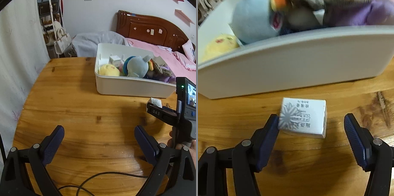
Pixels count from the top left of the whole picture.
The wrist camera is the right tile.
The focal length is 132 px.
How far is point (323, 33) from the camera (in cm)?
9.2
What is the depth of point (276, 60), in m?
0.113
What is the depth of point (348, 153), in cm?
12.2
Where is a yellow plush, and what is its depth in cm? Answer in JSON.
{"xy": [220, 44], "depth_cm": 16.9}
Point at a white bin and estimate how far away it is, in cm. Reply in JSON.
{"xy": [289, 68], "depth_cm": 12.6}
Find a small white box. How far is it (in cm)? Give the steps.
Pixel: (303, 117)
Edge pixels: (301, 134), (304, 98)
Apparent size = sqrt((304 - 301)^2 + (134 - 98)^2) = 36 px
Actual size ≈ 3.1 cm
Depth = focal length * actual size / apparent size = 132 * 3.1 / 36 = 11.4 cm
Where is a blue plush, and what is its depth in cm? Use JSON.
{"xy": [252, 16], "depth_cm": 11.4}
